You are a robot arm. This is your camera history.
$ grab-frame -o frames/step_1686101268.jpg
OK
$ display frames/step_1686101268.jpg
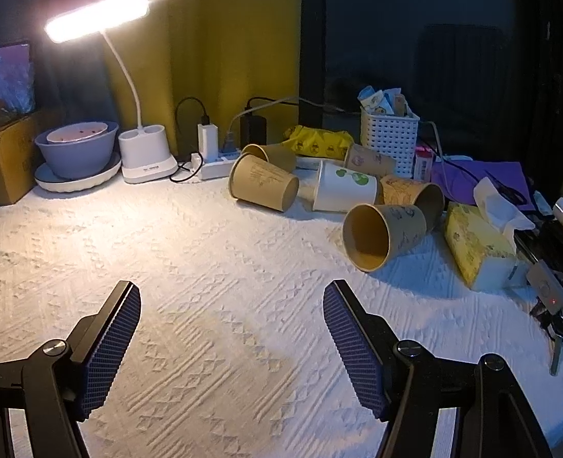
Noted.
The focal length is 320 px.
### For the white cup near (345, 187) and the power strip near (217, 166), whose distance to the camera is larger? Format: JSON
{"answer": "power strip"}

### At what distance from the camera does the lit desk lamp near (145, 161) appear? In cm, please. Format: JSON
{"answer_cm": 53.5}

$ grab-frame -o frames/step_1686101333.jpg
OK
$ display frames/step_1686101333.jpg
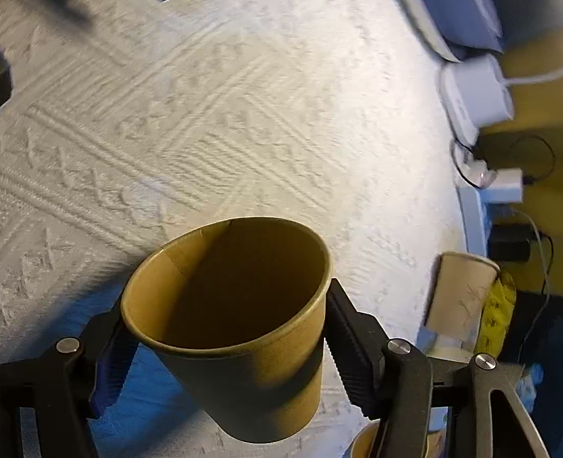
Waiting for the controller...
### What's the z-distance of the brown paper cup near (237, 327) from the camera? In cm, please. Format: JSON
{"answer_cm": 13.8}

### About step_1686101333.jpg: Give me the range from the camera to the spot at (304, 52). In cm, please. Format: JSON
{"answer_cm": 18.3}

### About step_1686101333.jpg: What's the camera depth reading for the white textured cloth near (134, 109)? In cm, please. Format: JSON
{"answer_cm": 12.2}

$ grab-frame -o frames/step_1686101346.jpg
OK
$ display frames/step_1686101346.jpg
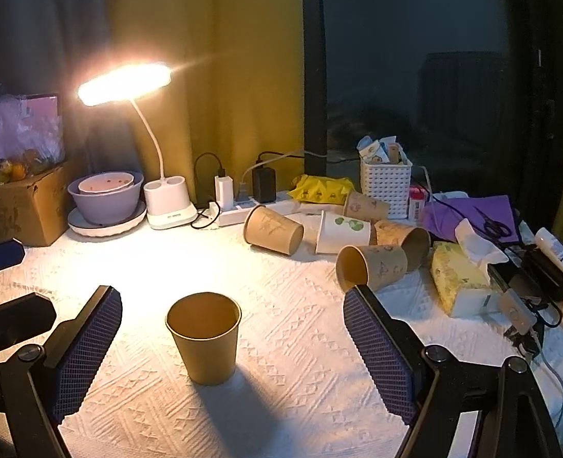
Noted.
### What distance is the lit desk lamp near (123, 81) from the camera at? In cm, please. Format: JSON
{"answer_cm": 41.0}

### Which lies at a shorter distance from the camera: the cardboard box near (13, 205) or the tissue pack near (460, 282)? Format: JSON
{"answer": "tissue pack"}

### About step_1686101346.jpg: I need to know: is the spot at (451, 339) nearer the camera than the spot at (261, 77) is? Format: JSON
{"answer": true}

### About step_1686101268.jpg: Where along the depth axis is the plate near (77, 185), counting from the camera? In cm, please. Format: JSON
{"answer_cm": 44.3}

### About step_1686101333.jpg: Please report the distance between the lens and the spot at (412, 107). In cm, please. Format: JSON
{"answer_cm": 27.4}

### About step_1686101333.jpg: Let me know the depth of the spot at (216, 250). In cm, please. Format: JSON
{"answer_cm": 12.8}

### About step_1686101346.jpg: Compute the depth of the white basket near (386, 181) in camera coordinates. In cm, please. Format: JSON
{"answer_cm": 59.7}

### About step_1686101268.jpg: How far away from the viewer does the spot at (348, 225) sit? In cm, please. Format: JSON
{"answer_cm": 35.9}

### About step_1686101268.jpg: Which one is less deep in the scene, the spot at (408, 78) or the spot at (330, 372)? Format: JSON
{"answer": "spot at (330, 372)"}

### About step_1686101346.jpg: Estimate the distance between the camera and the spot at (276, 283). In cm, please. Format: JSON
{"answer_cm": 45.3}

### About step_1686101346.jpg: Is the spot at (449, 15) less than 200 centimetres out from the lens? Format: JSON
{"answer": true}

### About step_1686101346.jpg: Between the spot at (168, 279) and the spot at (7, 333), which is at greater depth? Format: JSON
{"answer": "spot at (168, 279)"}

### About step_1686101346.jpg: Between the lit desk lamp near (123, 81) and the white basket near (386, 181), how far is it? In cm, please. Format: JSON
{"answer_cm": 50.6}

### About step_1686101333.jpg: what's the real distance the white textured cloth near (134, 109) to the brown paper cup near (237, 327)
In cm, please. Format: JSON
{"answer_cm": 10.8}

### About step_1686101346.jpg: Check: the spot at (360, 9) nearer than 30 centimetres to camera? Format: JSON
{"answer": false}

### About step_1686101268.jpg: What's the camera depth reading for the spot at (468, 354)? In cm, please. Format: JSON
{"answer_cm": 23.5}

